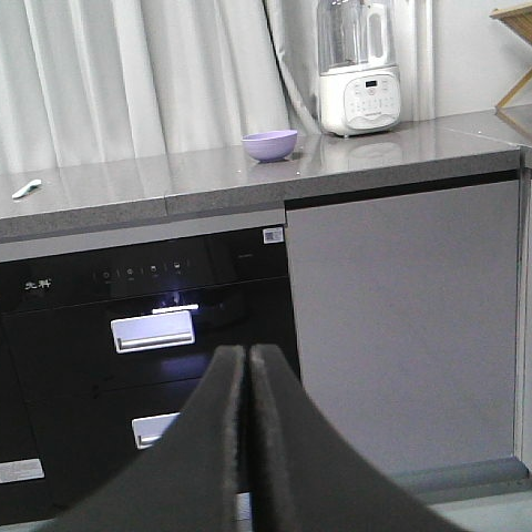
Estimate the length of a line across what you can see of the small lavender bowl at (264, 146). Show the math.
Physical size ≈ 11.5 cm
Endpoints: (245, 148), (295, 144)
Size in pixels = √((295 − 245)² + (148 − 144)²) = 50 px
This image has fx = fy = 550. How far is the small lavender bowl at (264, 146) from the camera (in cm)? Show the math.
Depth = focal length × physical size / size in pixels = 550 × 11.5 / 50 = 126.5 cm
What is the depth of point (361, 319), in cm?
116.6
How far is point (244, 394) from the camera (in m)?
0.10
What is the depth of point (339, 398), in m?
1.23
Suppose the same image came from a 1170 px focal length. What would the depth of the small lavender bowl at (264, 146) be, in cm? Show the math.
Depth = focal length × physical size / size in pixels = 1170 × 11.5 / 50 = 269.1 cm
